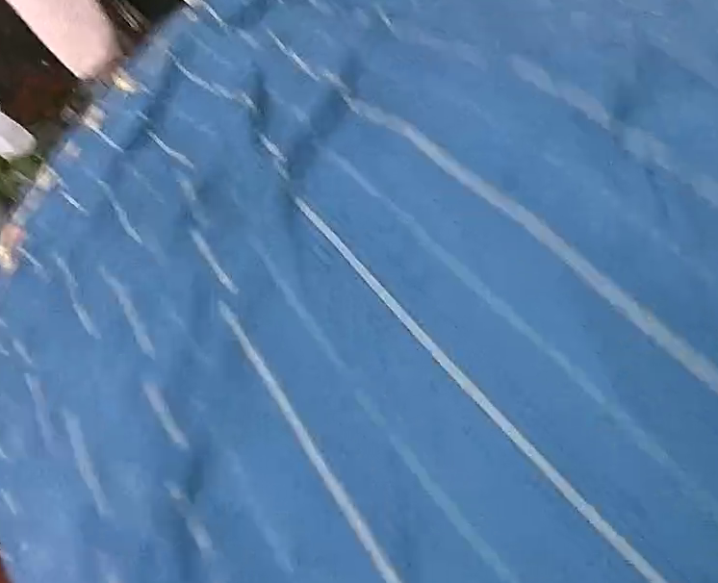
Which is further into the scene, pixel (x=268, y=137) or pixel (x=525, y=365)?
pixel (x=268, y=137)
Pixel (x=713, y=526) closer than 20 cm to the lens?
Yep.
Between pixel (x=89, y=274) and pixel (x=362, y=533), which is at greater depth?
pixel (x=89, y=274)
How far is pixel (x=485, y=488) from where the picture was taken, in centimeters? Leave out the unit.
18.5
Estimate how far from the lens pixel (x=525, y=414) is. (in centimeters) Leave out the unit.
19.1
